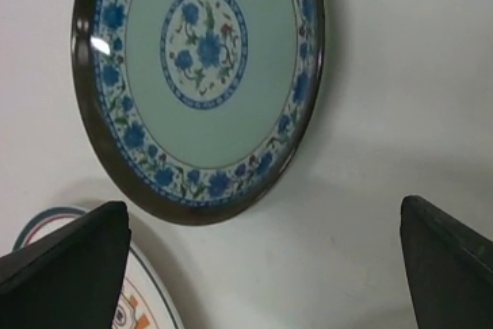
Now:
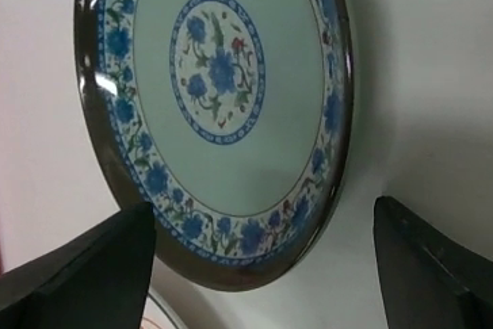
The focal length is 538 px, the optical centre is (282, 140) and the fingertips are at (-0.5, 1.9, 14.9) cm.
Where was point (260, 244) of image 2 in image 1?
[226, 189]
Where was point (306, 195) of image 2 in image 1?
[271, 150]
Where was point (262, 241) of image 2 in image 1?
[228, 187]
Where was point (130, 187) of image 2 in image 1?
[109, 140]
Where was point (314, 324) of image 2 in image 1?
[262, 256]
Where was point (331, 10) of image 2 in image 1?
[310, 10]
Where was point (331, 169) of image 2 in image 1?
[295, 129]
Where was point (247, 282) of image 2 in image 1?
[210, 218]
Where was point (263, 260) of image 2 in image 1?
[228, 201]
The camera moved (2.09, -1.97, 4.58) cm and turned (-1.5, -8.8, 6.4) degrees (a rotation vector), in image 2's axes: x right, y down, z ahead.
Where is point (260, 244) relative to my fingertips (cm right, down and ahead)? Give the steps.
Match in image 1: (226, 189)
Lens distortion: small
Without the rotation = (226, 189) rotated by (1.5, 8.8, -6.4) degrees = (314, 176)
Parallax in y = 176 - 244 = -68 px
Pixels from centre = 176 - 140 = 36 px
Depth = (focal length * move down - pixels from centre * move ahead) / parallax = (538 * (-1.97) - 36 * 4.58) / (-68) = (-1059.86 - 164.88) / (-68) = -1224.74 / (-68) = 18.0 cm
Right of the camera = (x - centre x) * depth / focal length = (260 - 282) * 18.0 / 538 = -0.7 cm
Down from the camera = (y - centre y) * depth / focal length = (244 - 140) * 18.0 / 538 = 3.5 cm
Offset = (right, down, depth) - fingertips = (-0.7, 3.5, 18.0) - (-0.5, 1.9, 14.9) = (-0.2, 1.6, 3.1) cm
Is that point where the fingertips would close? no
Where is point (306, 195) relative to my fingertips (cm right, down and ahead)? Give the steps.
Match in image 1: (271, 150)
Lens distortion: small
Without the rotation = (271, 150) rotated by (1.5, 8.8, -6.4) degrees = (354, 132)
Parallax in y = 132 - 195 = -63 px
Pixels from centre = 132 - 140 = -8 px
Depth = (focal length * move down - pixels from centre * move ahead) / parallax = (538 * (-1.97) - (-8) * 4.58) / (-63) = (-1059.86 - (-36.64)) / (-63) = -1023.22 / (-63) = 16.2 cm
Right of the camera = (x - centre x) * depth / focal length = (306 - 282) * 16.2 / 538 = 0.7 cm
Down from the camera = (y - centre y) * depth / focal length = (195 - 140) * 16.2 / 538 = 1.7 cm
Offset = (right, down, depth) - fingertips = (0.7, 1.7, 16.2) - (-0.5, 1.9, 14.9) = (1.2, -0.2, 1.3) cm
Is that point where the fingertips would close? maybe
